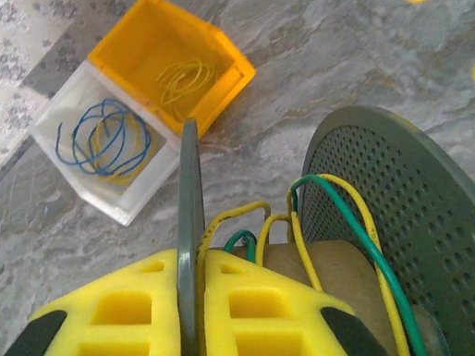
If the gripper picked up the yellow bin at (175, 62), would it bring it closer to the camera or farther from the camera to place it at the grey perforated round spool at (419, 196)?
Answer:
closer
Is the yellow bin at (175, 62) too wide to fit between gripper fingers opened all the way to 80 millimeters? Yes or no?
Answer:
Yes.
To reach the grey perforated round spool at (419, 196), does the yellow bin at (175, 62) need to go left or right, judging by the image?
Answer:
right
